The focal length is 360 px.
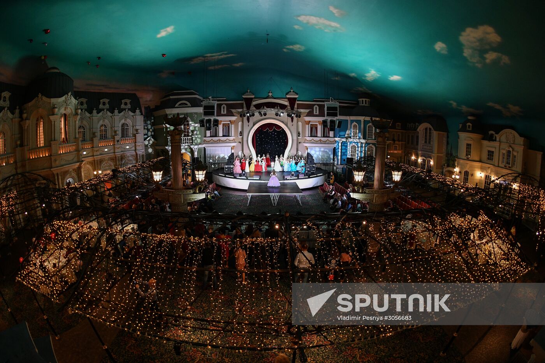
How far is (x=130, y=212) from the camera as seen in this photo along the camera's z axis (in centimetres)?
709

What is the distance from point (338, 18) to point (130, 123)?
16.5 meters

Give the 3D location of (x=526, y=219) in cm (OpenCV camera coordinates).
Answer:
(1029, 153, 1461)

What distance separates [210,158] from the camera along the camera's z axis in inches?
1125

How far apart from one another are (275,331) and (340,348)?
1.67 metres

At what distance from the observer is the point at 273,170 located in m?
22.8

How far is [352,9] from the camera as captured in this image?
37.9 ft

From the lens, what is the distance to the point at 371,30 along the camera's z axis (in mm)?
12562

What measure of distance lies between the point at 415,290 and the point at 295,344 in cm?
316

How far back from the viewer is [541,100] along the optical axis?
1134cm

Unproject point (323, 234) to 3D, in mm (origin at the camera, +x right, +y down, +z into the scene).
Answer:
(1426, 1475, 10031)

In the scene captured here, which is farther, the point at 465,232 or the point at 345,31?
the point at 345,31

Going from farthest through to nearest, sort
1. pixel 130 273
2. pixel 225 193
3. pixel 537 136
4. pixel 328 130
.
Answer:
pixel 328 130
pixel 225 193
pixel 537 136
pixel 130 273

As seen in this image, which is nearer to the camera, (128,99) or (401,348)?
(401,348)

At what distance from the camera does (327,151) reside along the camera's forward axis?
28.8 m

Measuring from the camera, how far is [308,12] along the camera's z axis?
13.0 metres

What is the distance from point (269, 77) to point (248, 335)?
22.7 metres

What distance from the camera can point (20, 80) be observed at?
45.2 ft

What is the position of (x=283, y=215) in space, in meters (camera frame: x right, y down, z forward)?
(0.22, 0.66, 6.91)

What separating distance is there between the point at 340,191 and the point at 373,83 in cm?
639

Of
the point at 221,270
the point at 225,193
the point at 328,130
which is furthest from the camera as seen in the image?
the point at 328,130

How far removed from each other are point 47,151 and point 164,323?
41.5 feet
